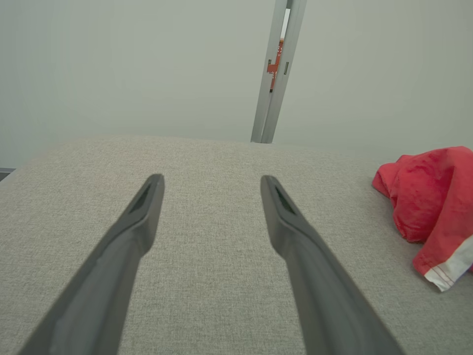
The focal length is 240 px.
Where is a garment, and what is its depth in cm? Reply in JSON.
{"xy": [451, 206], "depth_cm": 21.6}
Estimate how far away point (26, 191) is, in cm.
31.9
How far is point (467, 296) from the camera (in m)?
0.22
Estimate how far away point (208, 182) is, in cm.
34.5
